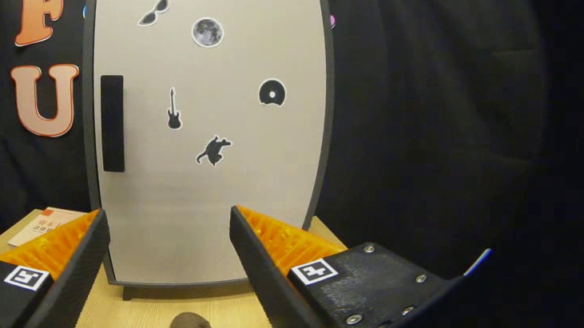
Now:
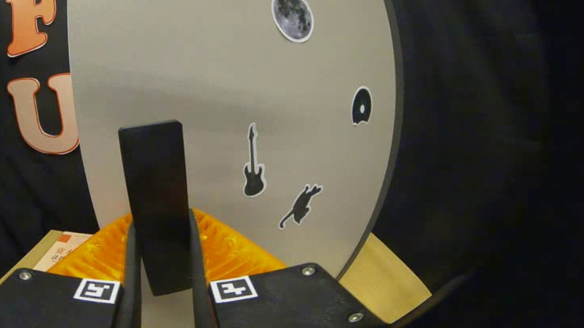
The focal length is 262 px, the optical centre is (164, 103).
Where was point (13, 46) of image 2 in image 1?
[20, 37]
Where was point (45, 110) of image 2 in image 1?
[44, 96]
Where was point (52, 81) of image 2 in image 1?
[53, 70]
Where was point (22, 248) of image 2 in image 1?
[4, 224]
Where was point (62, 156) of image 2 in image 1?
[54, 138]
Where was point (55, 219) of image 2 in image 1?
[39, 200]
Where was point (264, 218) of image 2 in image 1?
[189, 159]
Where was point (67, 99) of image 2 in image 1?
[64, 87]
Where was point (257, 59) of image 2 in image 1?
[187, 55]
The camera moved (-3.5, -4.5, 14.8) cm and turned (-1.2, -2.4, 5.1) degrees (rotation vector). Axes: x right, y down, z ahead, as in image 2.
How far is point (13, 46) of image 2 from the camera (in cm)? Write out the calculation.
Match in image 1: (20, 37)
Lens distortion: too large to triangulate
Depth ~ 86.5 cm
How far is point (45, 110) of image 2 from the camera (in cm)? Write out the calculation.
Match in image 1: (44, 96)
Lens distortion: too large to triangulate
Depth ~ 85.9 cm
